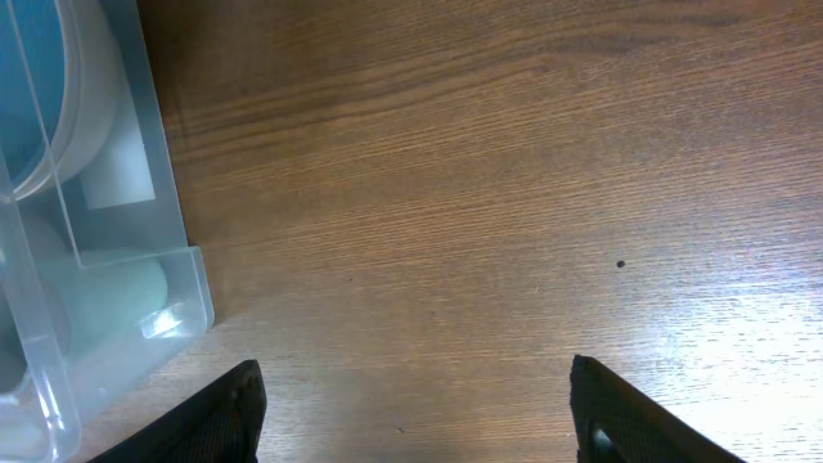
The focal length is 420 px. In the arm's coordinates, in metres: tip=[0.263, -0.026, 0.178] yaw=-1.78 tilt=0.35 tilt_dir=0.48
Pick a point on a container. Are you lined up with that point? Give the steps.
Container: pixel (86, 71)
Spot straight below the gripper: (474, 238)
Offset right in the image: about -0.237 m
Offset up in the image: about 0.106 m
Image right, in the arm's axes = (cos(yaw), sin(yaw)) = (cos(-1.78), sin(-1.78)) = (-0.208, -0.978)
Image up, in the arm's axes = (-sin(yaw), cos(yaw)) = (0.978, -0.208)
Move = offset right * image right + offset up * image up = -0.237 * (-0.208, -0.978) + 0.106 * (0.978, -0.208) = (0.153, 0.210) m
New position = tip + move = (0.263, -0.026) + (0.153, 0.210) = (0.416, 0.184) m
Length of the move = sqrt(0.153^2 + 0.210^2) = 0.260 m
Lined up (within 0.02 m)? 0.260 >= 0.02, so no
